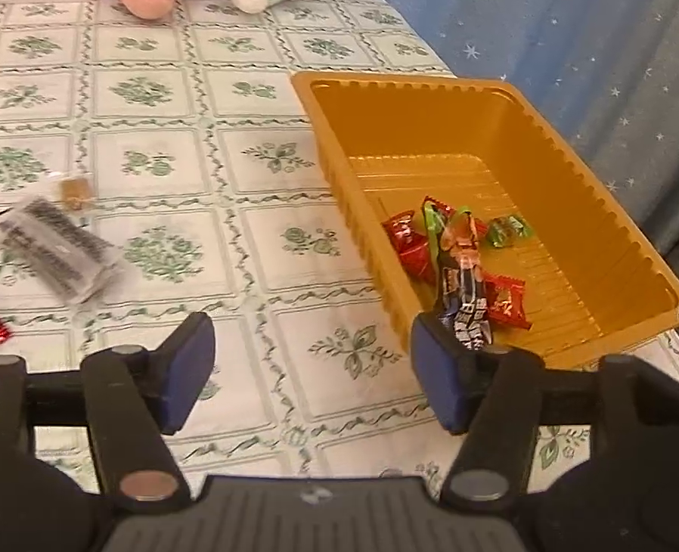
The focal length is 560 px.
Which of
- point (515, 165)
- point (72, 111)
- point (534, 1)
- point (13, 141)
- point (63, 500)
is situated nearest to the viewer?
point (63, 500)

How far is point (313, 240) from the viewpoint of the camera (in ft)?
1.250

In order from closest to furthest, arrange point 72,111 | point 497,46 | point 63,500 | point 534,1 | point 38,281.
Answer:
point 63,500
point 38,281
point 72,111
point 534,1
point 497,46

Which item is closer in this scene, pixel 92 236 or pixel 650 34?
pixel 92 236

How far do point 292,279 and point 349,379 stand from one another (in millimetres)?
77

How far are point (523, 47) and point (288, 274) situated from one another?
0.785 meters

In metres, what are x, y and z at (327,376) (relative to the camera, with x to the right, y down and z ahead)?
(-0.006, 0.057, 0.315)

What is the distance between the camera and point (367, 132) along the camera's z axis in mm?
440

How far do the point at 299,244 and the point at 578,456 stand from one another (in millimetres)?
228

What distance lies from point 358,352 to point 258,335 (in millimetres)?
59

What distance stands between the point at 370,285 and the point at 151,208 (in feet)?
0.503

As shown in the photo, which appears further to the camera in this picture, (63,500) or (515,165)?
(515,165)

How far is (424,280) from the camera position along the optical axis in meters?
0.373

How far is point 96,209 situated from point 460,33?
2.595 ft

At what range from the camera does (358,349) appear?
1.089 ft

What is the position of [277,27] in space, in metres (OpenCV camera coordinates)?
(-0.067, -0.268, 0.569)

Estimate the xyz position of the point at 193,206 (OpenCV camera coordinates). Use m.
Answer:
(-0.099, -0.046, 0.372)

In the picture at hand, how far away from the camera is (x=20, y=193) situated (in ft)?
1.105

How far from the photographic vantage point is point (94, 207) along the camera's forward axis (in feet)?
1.140

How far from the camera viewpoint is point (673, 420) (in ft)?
0.260

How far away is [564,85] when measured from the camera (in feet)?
3.495

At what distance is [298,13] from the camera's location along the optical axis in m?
0.605

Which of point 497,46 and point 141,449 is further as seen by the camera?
point 497,46
